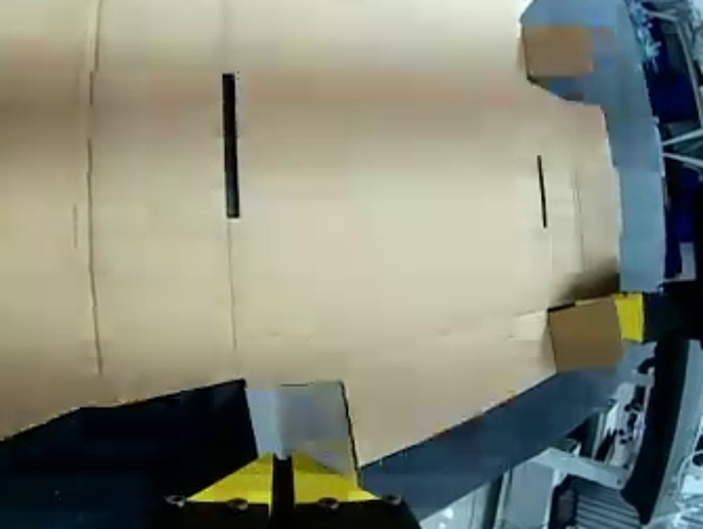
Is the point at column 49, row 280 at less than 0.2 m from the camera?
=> Yes
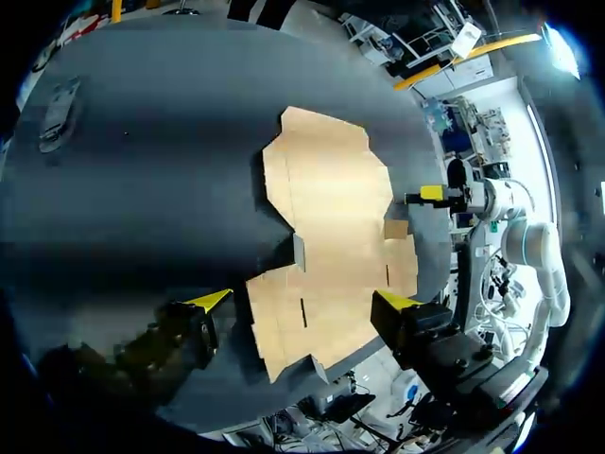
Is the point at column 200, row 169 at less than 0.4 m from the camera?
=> Yes
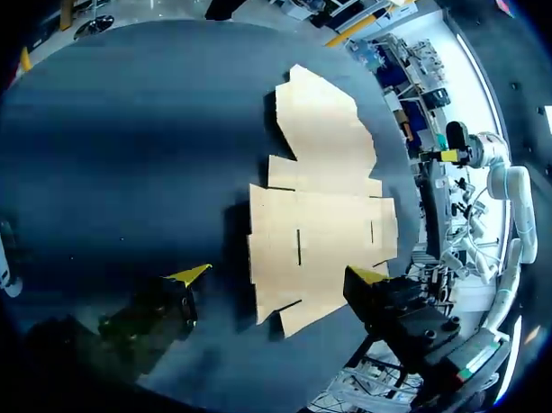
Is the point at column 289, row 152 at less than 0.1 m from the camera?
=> No
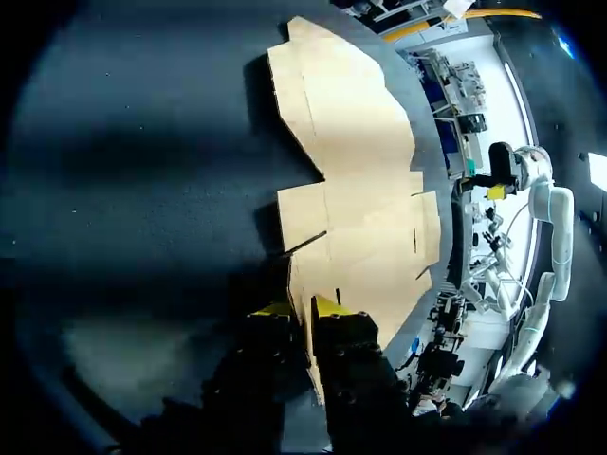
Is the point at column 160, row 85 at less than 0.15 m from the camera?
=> Yes
